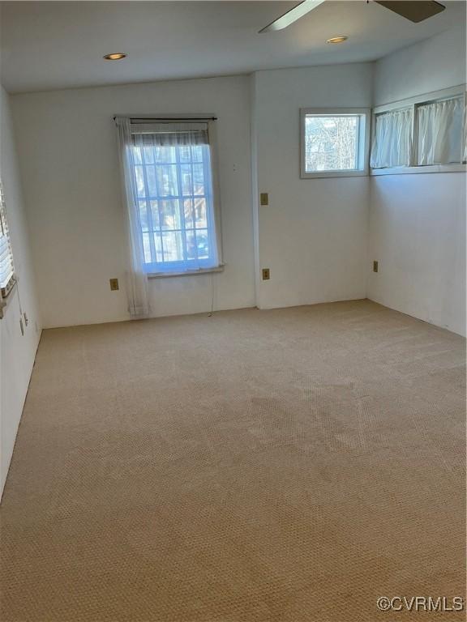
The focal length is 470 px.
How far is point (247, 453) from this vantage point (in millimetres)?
2371

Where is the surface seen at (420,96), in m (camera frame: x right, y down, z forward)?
(1.61, -1.85, 4.02)

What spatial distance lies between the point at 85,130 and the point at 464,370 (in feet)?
12.4

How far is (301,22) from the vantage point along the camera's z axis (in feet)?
9.31

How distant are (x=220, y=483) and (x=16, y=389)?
145cm

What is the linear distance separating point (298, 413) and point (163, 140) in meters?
2.94

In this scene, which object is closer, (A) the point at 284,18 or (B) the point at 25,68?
(A) the point at 284,18

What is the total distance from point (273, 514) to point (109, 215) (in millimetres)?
3439

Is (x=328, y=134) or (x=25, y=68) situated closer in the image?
(x=25, y=68)

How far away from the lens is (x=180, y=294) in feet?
15.9

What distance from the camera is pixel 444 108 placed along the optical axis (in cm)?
376

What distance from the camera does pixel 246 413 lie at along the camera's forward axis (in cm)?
278

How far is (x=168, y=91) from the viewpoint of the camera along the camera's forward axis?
14.3 ft

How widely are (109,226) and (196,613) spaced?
12.2 feet

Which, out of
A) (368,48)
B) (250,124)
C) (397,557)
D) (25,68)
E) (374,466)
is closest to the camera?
(397,557)

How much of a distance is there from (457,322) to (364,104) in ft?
7.82

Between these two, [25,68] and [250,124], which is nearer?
[25,68]

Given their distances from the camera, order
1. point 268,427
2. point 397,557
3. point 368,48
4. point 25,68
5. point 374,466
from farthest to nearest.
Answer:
1. point 368,48
2. point 25,68
3. point 268,427
4. point 374,466
5. point 397,557

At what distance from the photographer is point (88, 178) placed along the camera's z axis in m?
4.43

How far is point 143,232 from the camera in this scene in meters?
4.57

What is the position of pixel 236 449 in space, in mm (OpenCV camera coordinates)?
(15, 716, 2420)

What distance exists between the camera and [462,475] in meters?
2.11

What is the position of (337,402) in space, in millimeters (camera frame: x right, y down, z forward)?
(640, 560, 2867)
